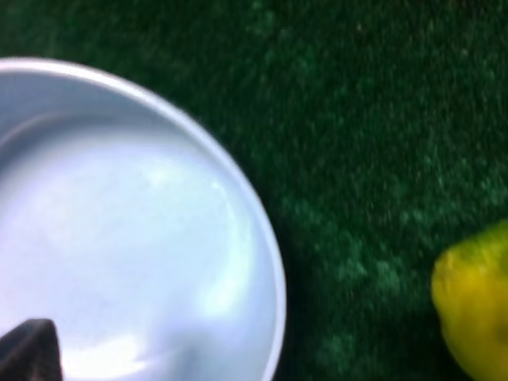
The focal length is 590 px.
Which side would I find the green cloth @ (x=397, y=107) on relative to my fingers, left or right? Tell me briefly.
The green cloth? right.
how much further does the gripper need to advance to be level with the bowl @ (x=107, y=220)
Tell me briefly.
Still 7.3 centimetres.
Horizontally speaking, is the bowl right of the tool tip? Reply YES or NO.
NO
how far forward along the approach axis is the green cloth relative to the finger tips
Answer in a sentence.
The green cloth is 8.2 centimetres ahead.
In its own camera frame, must the tool tip rise or drop to point straight at the green cloth? Answer in a sentence.
Go up to aim at the green cloth.
